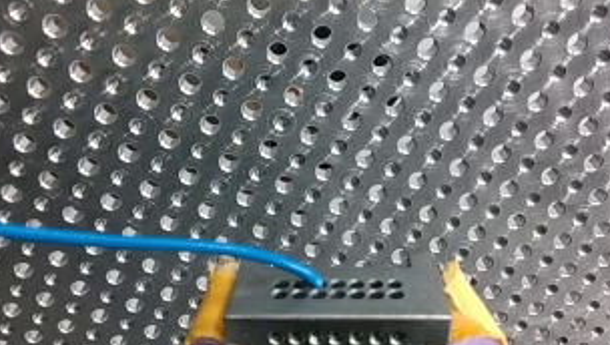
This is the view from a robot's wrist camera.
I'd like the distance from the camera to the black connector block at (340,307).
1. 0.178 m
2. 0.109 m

2

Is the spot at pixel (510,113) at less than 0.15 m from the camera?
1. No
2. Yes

1

